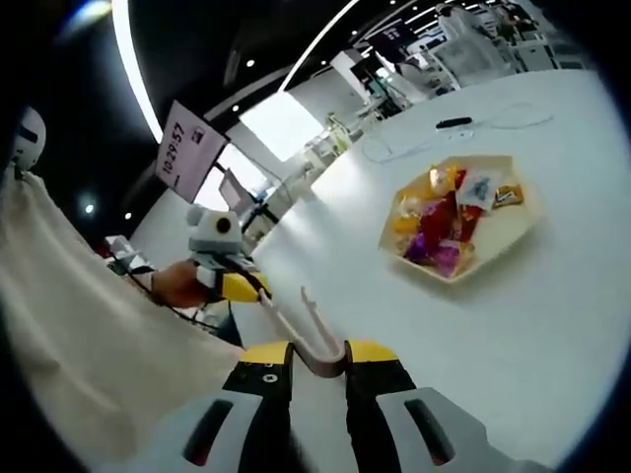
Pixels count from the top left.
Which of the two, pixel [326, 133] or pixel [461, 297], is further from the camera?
pixel [326, 133]
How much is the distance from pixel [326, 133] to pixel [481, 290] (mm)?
4757mm
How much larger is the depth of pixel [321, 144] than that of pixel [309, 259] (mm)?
3828mm
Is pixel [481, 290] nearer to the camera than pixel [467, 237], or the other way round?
pixel [481, 290]
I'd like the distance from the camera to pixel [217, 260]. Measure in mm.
265mm
